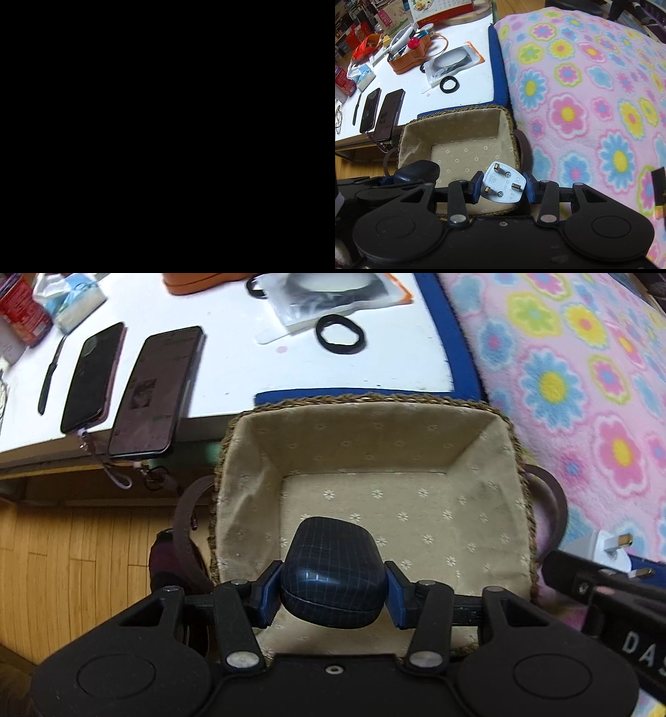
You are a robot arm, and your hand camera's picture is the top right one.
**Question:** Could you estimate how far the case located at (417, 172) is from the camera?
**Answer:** 19.1 cm

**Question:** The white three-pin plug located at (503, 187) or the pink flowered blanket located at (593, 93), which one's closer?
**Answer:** the white three-pin plug

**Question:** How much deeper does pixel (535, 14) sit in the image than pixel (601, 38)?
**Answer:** 5.4 cm

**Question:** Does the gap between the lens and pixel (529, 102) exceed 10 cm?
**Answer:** yes

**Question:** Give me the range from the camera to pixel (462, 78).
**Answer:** 36.6 cm

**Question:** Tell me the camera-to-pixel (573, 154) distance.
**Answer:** 19.4 cm

